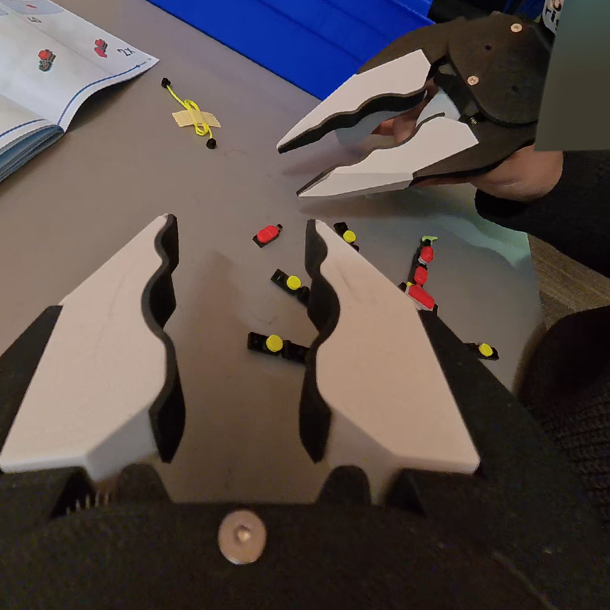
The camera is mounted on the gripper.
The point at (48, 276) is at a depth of 17 cm.
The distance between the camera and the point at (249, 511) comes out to 6 cm.
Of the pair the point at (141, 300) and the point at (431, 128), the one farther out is the point at (431, 128).
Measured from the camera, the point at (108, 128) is 23 cm away.
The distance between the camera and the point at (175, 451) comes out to 15 cm.
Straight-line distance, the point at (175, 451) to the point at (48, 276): 10 cm.
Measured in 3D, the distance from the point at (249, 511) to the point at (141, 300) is 5 cm.
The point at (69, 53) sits 23 cm from the camera.
